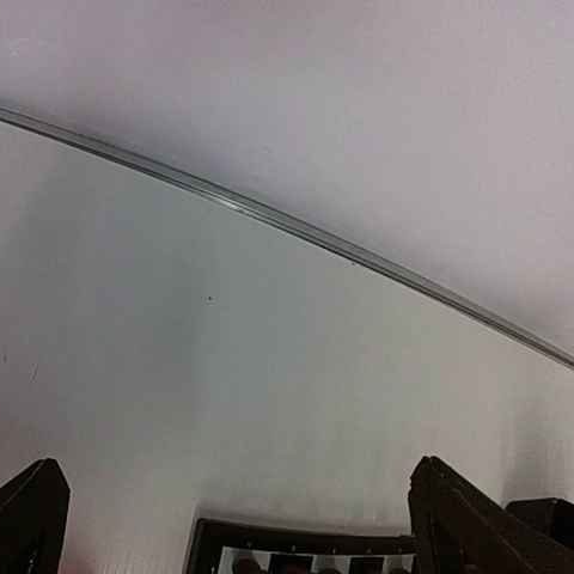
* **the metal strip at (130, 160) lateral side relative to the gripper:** left
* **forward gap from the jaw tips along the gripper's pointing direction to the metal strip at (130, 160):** 0.28 meters
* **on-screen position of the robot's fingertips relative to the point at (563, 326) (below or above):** below
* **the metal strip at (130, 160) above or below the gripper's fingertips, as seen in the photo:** above
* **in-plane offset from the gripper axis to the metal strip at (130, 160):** left: 0.09 meters; up: 0.04 meters
